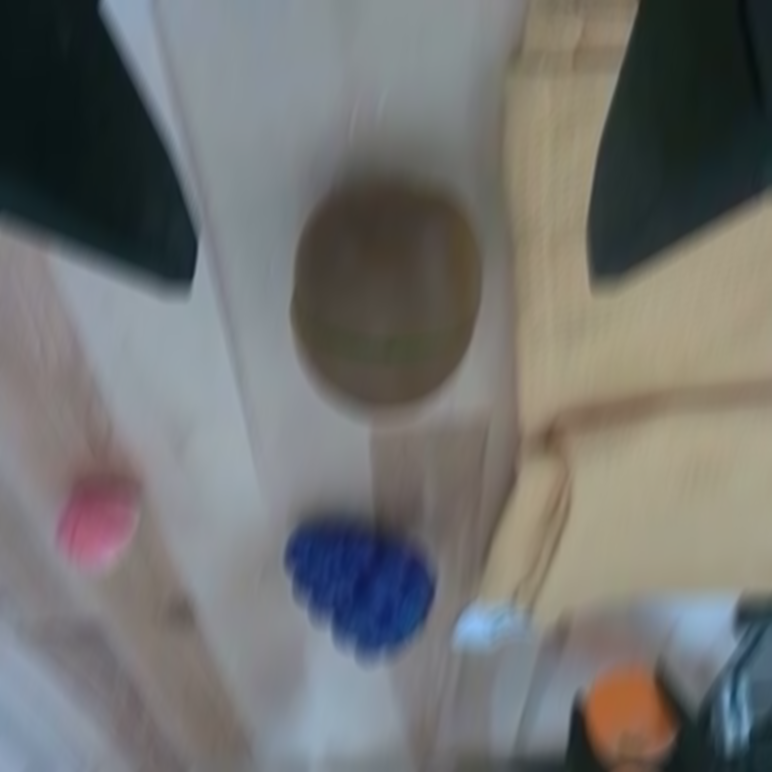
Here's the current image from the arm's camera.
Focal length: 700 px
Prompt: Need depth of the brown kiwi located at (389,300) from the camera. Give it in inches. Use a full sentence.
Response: From where the picture was taken, the brown kiwi located at (389,300) is about 6.8 inches away.

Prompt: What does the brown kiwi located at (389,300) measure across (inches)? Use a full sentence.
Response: To fit around the brown kiwi located at (389,300), the fingers should spread 1.9 inches.

